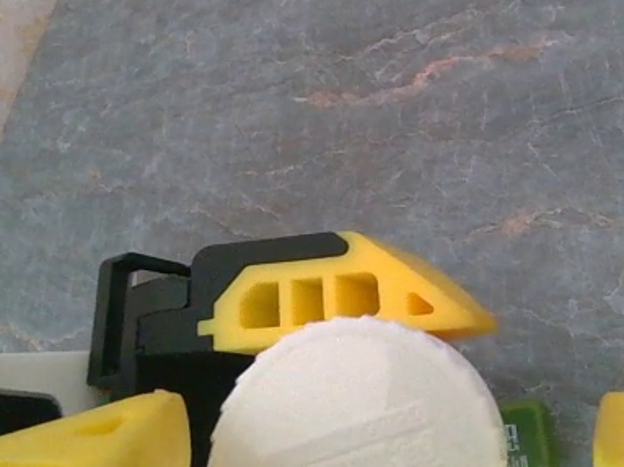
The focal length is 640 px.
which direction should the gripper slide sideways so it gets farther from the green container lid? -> left
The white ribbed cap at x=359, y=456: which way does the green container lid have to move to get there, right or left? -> left
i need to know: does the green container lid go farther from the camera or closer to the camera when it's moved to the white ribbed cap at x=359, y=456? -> closer
